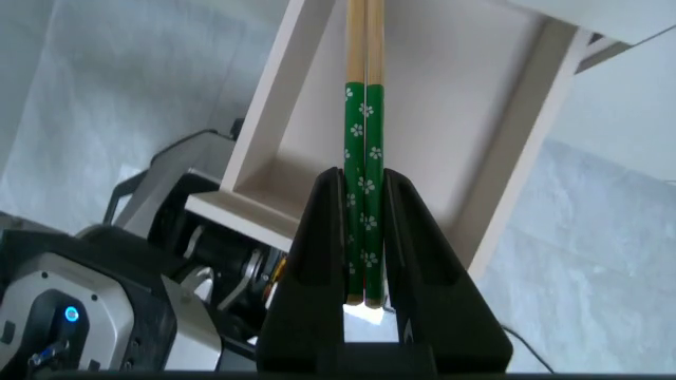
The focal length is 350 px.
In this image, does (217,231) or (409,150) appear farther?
(217,231)

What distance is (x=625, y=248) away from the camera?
85.3 cm

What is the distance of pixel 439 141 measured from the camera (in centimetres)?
55.5

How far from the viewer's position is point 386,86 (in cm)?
56.1

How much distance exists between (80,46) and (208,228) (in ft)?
2.40

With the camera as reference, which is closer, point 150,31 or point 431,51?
point 431,51

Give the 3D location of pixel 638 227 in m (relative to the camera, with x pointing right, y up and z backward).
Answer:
(0.762, -0.096, -0.848)

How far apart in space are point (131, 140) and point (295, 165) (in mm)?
717

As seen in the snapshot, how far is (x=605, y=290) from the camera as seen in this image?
0.86m

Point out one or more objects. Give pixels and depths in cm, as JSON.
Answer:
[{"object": "chopsticks", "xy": [363, 148], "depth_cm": 14.1}, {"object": "drawer", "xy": [306, 137], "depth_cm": 57.6}]

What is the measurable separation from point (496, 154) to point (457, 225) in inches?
4.87

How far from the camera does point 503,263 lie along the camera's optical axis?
35.12 inches

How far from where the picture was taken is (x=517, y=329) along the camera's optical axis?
0.90 metres

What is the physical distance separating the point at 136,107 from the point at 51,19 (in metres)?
0.34

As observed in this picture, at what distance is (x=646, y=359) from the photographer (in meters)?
0.86

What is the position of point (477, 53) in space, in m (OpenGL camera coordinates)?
(0.224, 0.212, -0.532)

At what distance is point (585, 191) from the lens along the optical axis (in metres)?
0.86

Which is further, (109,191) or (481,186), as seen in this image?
(109,191)
